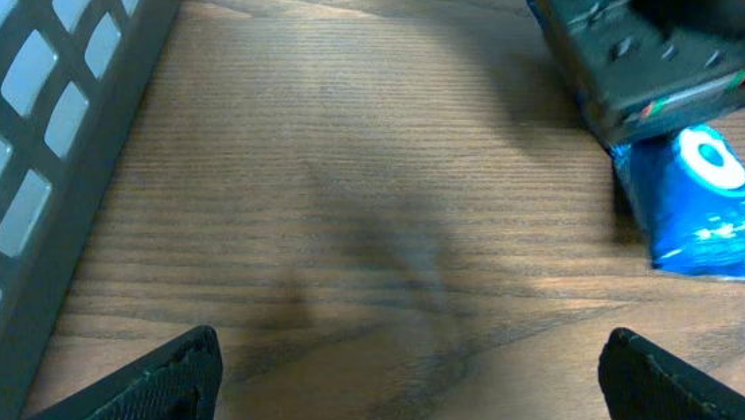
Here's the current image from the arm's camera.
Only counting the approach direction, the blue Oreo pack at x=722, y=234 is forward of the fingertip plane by six centimetres.
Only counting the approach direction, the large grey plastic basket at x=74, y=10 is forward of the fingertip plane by nine centimetres.
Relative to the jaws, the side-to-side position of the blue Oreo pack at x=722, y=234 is eleven centimetres to the right.
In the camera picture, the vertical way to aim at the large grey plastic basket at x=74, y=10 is up.
